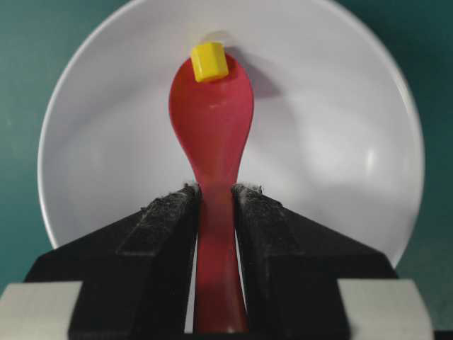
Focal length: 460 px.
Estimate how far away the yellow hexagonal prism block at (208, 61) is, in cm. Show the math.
Physical span ≈ 1.4 cm
Opposite edges: (192, 64), (225, 58)
Apparent span = √((225 − 192)² + (64 − 58)²) = 34 px
Distance = focal length × physical span / apparent span = 460 × 1.4 / 34 = 18.9 cm
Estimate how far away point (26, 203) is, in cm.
27.9
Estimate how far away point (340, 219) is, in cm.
21.3
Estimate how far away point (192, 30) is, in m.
0.197
